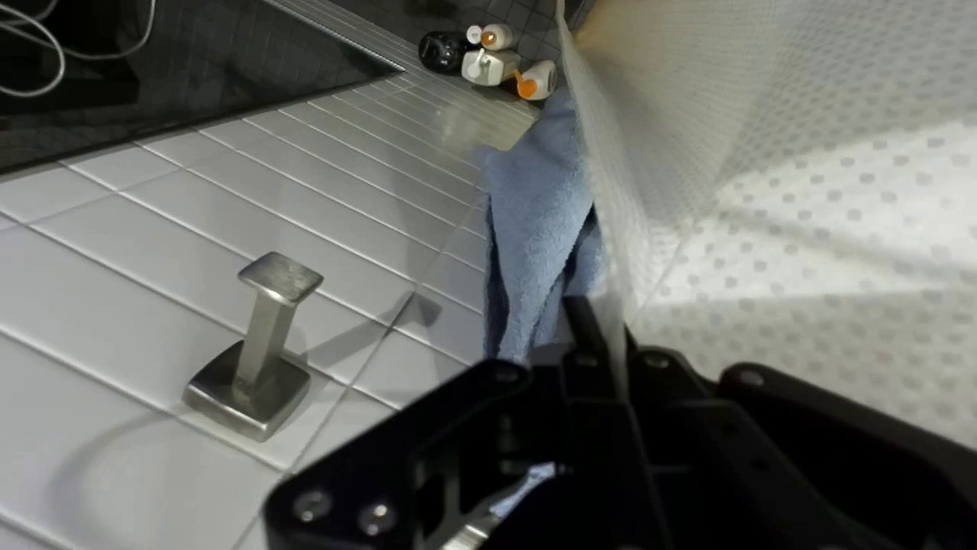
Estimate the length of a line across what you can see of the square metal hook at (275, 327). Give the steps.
Actual size ≈ 9.7 cm
Edge pixels: (229, 427), (304, 266)
Apparent size = √((304 − 229)² + (427 − 266)²) = 178 px
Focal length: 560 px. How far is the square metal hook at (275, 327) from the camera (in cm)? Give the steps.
Depth = focal length × actual size ÷ apparent size = 560 × 9.7 ÷ 178 = 30.5 cm
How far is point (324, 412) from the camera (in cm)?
33.3
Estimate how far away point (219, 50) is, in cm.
160.1
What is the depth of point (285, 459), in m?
0.30
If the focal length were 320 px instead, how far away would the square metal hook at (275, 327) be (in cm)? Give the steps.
Depth = focal length × actual size ÷ apparent size = 320 × 9.7 ÷ 178 = 17.4 cm
